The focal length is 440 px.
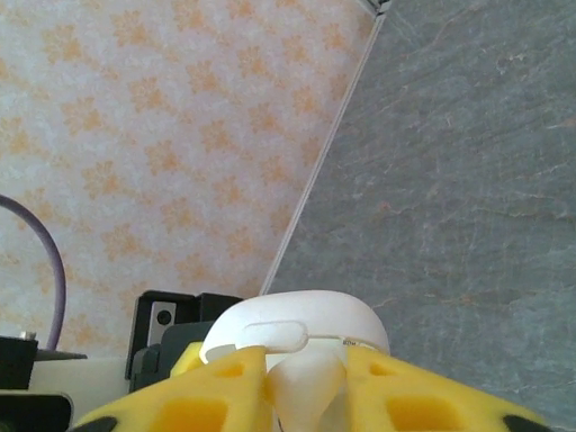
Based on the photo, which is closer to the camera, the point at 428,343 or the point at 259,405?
the point at 259,405

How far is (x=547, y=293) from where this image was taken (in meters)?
0.385

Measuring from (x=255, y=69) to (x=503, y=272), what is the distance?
0.520 metres

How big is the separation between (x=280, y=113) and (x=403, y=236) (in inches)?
14.13

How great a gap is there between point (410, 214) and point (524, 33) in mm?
262

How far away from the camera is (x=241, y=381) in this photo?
0.076 meters

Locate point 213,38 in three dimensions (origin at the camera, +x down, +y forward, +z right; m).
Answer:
(-0.284, 0.700, -0.120)

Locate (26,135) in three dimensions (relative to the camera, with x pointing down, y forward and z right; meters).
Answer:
(-0.105, 0.582, -0.341)

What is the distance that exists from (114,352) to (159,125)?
35.2 cm

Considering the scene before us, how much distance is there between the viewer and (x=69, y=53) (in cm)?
59.5

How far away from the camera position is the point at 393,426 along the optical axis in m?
0.062

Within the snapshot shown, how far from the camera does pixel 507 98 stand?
50.0cm

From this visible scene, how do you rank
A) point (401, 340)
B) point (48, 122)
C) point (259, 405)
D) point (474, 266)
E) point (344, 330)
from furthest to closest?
1. point (48, 122)
2. point (401, 340)
3. point (474, 266)
4. point (344, 330)
5. point (259, 405)

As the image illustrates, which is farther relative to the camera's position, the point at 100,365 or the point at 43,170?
the point at 43,170

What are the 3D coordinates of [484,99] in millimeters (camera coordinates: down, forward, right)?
(-143, 525, 242)

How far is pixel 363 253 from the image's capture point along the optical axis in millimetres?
579

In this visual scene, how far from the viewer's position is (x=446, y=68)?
0.598 m

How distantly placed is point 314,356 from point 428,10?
724 mm

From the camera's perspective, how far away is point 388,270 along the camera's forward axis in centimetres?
53.6

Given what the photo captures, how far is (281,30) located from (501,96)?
1.352 ft

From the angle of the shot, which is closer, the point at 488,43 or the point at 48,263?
the point at 488,43

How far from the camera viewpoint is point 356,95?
29.16 inches

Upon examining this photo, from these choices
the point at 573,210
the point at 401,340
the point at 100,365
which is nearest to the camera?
the point at 100,365
